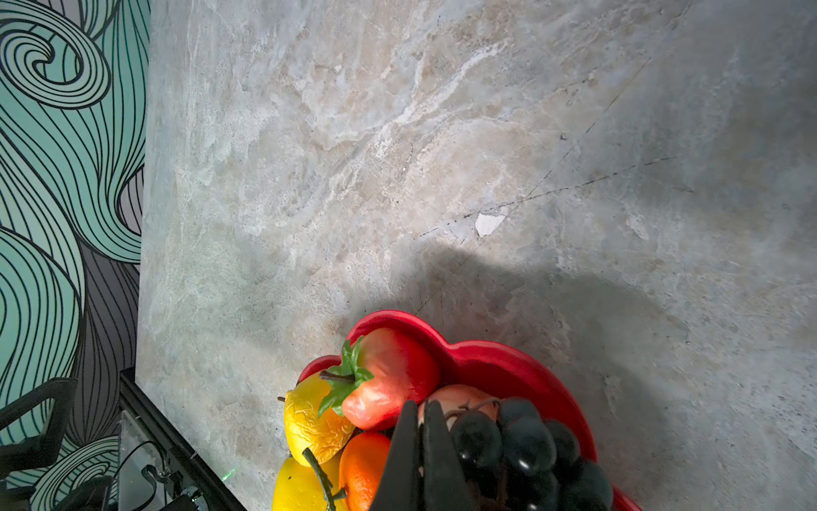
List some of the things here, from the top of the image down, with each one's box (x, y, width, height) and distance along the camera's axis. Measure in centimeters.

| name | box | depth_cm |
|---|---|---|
| red plastic tray | [298, 310, 344, 201] | 15.3 |
| yellow fruit | [284, 373, 71, 93] | 18.2 |
| orange fruit | [339, 432, 51, 79] | 15.7 |

